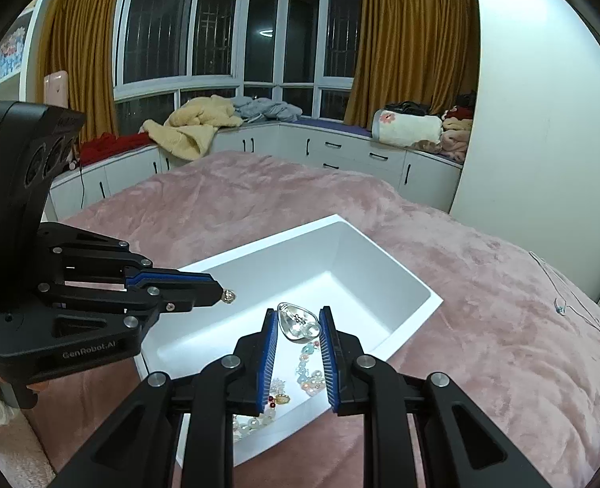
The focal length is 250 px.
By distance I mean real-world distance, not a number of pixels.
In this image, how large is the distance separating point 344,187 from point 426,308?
16.36 inches

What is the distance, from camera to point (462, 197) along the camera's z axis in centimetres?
98.0

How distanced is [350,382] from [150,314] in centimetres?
9.4

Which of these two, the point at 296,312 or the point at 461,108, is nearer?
the point at 296,312

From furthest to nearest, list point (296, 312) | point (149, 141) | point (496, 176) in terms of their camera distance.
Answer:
point (149, 141) → point (496, 176) → point (296, 312)

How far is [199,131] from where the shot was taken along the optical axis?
131.0 cm

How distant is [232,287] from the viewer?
272 millimetres

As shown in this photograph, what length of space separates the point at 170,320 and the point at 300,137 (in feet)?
6.032

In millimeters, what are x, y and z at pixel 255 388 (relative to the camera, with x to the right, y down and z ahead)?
(-14, 47, 68)

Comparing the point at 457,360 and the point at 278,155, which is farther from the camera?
the point at 278,155

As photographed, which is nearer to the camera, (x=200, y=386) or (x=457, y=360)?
(x=200, y=386)

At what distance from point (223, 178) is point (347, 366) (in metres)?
0.775

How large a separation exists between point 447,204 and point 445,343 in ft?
4.284

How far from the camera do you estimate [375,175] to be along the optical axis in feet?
5.143

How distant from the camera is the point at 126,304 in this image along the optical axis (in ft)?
0.298

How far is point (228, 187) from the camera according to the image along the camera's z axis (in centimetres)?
69.0

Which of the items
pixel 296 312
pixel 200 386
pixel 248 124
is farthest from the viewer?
pixel 248 124

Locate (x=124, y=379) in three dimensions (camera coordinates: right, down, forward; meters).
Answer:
(-0.215, 0.163, 0.204)

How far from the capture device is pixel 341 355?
0.083m

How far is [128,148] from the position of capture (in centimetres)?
105.6

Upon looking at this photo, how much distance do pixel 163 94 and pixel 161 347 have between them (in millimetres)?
2077

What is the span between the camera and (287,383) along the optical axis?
242 millimetres

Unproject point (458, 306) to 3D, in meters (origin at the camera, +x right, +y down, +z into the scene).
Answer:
(0.276, 0.105, 0.349)
